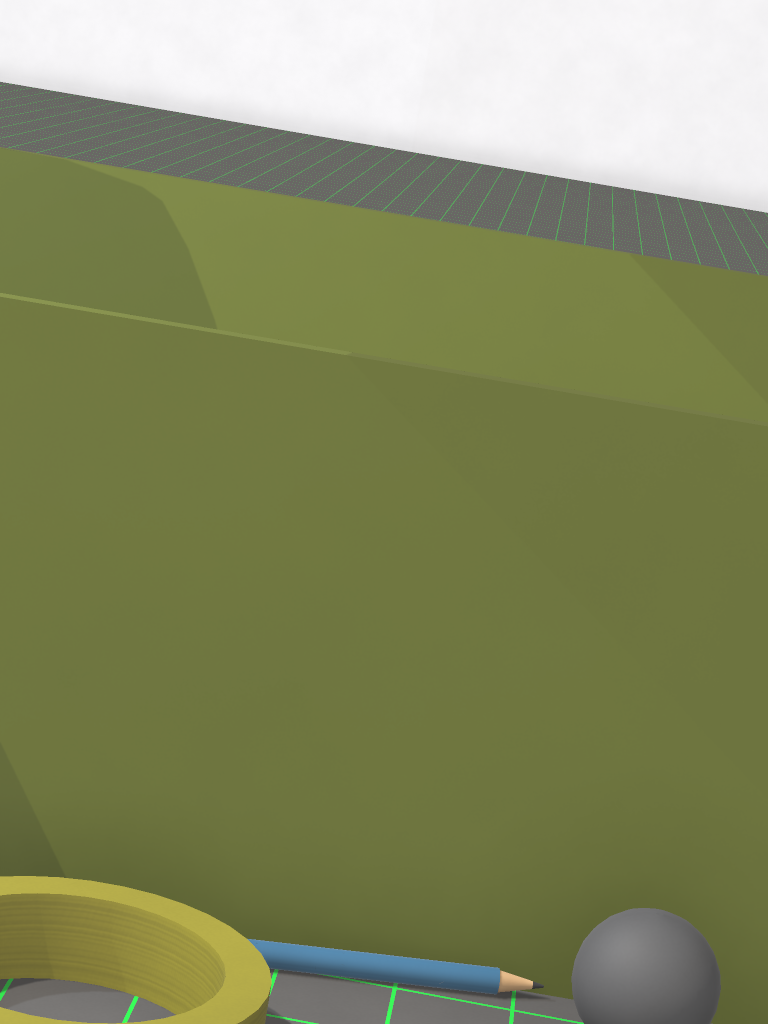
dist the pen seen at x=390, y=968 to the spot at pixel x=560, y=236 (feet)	7.2
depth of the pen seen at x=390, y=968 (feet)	2.2
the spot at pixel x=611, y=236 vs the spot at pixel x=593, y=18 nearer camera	spot at pixel x=611, y=236
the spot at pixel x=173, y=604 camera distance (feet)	2.2
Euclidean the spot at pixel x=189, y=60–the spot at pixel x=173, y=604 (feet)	10.3
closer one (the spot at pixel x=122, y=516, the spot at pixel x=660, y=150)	spot at pixel x=122, y=516
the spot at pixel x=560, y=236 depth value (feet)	9.3
